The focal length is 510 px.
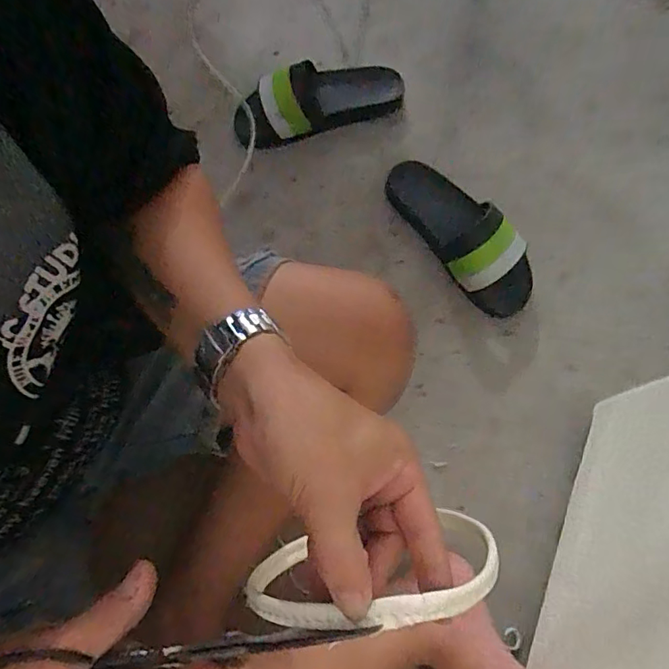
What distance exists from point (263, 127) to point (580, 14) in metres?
0.577

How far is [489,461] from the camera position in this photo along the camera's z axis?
629 millimetres

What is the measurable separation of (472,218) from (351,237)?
16.4cm

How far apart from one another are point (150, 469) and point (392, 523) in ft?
1.042

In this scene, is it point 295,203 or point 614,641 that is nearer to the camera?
point 614,641

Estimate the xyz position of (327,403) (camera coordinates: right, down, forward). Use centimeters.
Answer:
(-0.4, 3.6, 26.7)

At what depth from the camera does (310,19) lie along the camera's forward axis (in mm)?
830

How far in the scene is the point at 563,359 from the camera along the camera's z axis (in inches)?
26.30

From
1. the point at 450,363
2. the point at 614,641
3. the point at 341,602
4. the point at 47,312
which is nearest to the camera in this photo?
the point at 341,602

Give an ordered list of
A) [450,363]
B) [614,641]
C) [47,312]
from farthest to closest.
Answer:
[450,363] → [614,641] → [47,312]

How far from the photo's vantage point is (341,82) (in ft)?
2.496

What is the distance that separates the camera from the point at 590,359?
668mm

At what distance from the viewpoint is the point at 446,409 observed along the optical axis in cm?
64.7

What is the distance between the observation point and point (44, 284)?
0.891 feet

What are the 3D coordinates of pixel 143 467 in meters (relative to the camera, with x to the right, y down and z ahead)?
(-0.192, 0.134, 0.512)

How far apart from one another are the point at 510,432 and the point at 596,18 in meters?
0.708

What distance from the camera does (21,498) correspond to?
370 millimetres

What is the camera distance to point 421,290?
2.226ft

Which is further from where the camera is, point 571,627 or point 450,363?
point 450,363

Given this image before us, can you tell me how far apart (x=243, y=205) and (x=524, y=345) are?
0.419m

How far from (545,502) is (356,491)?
1.459 feet

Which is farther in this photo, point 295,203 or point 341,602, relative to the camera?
point 295,203

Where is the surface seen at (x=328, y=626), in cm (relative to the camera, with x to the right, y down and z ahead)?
(-0.3, 14.8, 25.8)
